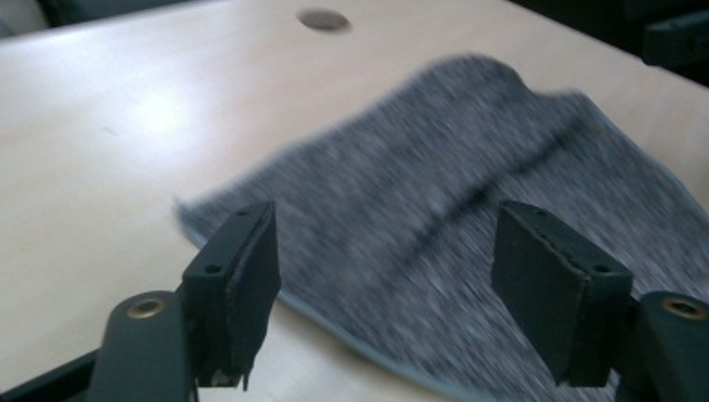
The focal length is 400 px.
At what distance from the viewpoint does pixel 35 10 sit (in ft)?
2.38

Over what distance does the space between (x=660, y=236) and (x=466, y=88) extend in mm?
159

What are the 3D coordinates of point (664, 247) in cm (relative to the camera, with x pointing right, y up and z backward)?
(18.5, -2.8, -23.8)

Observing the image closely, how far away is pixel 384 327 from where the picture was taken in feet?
0.57

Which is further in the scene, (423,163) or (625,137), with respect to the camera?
(625,137)

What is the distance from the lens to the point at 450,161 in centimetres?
25.2

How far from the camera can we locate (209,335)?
0.230ft

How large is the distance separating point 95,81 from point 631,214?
1.171ft

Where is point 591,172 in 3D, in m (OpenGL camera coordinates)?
(0.159, 0.019, -0.269)

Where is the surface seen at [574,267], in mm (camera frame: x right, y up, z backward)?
(40, -12, -73)

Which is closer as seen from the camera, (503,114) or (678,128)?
(503,114)

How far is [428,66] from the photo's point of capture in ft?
1.04

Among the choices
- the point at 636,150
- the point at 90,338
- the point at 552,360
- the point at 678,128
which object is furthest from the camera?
the point at 678,128

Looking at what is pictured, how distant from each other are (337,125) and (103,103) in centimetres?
14.8

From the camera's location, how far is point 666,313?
0.06m

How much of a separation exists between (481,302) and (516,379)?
36mm

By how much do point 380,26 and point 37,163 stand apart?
0.988 feet

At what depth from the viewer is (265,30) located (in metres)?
0.34

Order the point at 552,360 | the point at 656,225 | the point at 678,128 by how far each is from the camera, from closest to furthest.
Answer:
1. the point at 552,360
2. the point at 656,225
3. the point at 678,128

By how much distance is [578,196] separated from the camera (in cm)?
25.5

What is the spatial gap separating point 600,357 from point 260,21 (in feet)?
1.18

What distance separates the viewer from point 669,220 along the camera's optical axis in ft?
0.83
